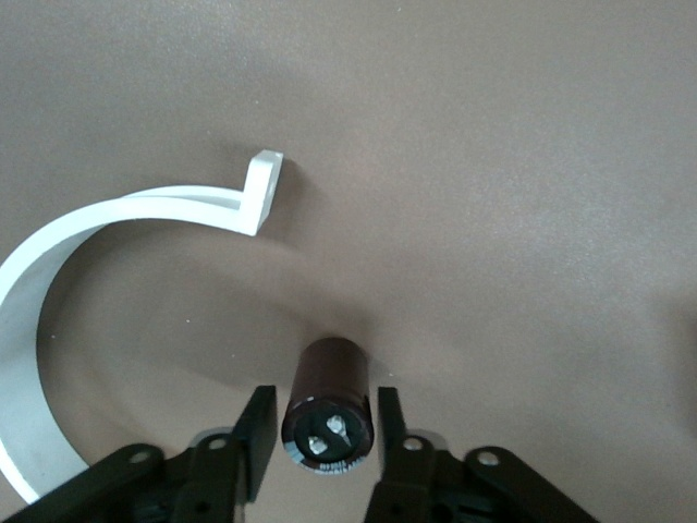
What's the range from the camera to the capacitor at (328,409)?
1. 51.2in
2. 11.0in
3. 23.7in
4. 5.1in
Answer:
4
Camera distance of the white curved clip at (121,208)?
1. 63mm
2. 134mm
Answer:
2
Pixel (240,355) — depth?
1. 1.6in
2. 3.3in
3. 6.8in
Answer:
3
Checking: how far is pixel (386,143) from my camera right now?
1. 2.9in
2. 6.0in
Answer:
2
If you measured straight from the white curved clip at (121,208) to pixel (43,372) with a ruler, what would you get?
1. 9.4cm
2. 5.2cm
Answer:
1
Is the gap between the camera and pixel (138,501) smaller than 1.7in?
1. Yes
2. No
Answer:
2
